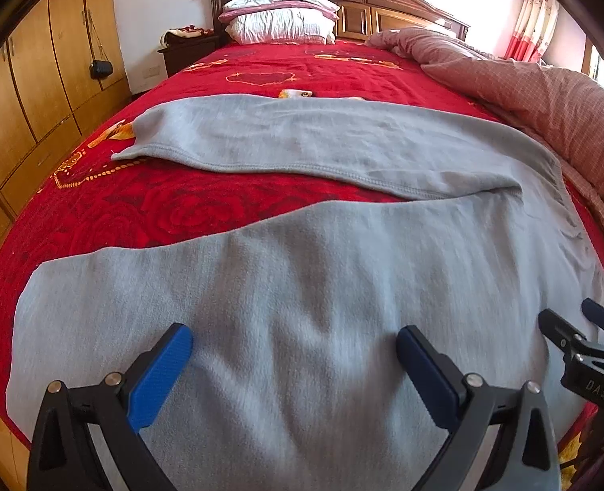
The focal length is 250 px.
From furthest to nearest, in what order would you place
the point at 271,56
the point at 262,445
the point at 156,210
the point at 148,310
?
the point at 271,56, the point at 156,210, the point at 148,310, the point at 262,445

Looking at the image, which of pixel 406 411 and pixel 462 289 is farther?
pixel 462 289

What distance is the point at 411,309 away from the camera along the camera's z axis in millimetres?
98

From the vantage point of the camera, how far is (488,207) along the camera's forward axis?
141 mm

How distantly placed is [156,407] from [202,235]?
96 mm

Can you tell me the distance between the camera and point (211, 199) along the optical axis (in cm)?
15.2

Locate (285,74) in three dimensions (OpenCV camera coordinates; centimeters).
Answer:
(-3.1, -35.4, 41.7)

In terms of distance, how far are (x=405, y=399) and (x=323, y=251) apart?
75mm

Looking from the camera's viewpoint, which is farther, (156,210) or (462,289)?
(156,210)

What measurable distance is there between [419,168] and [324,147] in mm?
77

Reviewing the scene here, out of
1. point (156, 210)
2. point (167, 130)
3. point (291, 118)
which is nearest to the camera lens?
point (156, 210)

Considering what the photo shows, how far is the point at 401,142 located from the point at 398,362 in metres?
0.189

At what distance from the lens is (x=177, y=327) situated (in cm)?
8.8

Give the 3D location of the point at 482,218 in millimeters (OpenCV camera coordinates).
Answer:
(125, -20, 135)

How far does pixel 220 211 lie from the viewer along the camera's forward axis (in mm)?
145

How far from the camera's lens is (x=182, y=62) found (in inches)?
46.77

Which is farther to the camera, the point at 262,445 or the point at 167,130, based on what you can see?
the point at 167,130

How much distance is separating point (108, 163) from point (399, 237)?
0.284 meters

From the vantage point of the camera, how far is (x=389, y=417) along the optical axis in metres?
0.073

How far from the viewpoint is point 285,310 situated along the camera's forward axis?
0.099 metres

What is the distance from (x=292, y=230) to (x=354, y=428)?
0.305 feet

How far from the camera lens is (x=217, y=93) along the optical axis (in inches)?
12.75

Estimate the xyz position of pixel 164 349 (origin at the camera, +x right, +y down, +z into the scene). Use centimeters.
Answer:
(-5.1, 3.8, 7.5)
